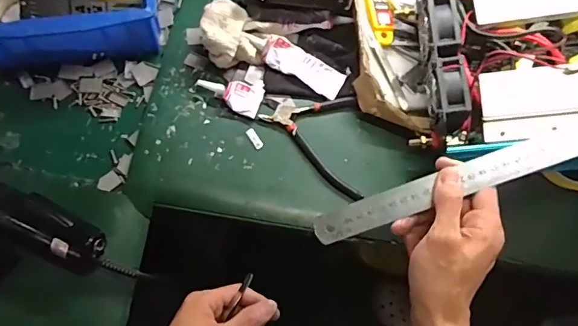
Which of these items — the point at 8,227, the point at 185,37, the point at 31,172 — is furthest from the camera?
the point at 185,37

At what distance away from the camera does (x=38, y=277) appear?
42.8 centimetres

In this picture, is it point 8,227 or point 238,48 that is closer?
point 8,227

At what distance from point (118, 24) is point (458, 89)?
1.130ft

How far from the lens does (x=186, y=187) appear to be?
476mm

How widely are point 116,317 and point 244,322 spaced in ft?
0.416

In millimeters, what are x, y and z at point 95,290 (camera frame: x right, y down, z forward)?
(-187, 122, 435)

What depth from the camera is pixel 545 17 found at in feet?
1.491

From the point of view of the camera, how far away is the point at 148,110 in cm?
50.1

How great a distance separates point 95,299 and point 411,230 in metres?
0.302

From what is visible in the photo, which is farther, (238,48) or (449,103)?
(238,48)

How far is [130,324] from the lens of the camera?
445 mm

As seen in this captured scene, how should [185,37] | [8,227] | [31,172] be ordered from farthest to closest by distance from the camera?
[185,37]
[31,172]
[8,227]

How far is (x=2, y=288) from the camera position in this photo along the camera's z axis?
0.421 m

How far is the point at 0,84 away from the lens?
499 millimetres

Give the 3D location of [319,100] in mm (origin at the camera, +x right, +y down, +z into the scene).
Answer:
(34, -71, 517)

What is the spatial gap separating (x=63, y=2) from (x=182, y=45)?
13.6cm

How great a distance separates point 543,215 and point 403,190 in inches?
8.85

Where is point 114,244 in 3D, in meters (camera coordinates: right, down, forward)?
(-0.175, 0.081, 0.452)

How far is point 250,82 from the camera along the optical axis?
51.8 cm

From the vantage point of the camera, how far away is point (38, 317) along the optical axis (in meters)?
0.419

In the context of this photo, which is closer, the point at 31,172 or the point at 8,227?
the point at 8,227

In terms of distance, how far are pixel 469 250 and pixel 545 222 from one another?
8.44 inches
